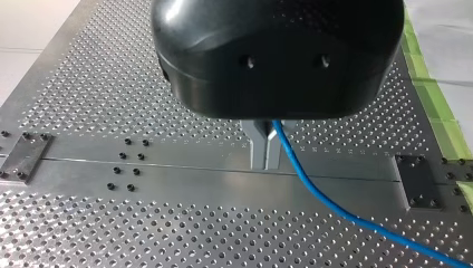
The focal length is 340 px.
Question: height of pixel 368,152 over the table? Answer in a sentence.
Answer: It's 0.0 centimetres up.

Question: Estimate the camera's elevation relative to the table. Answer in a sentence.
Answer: The camera is at 43.9 centimetres.

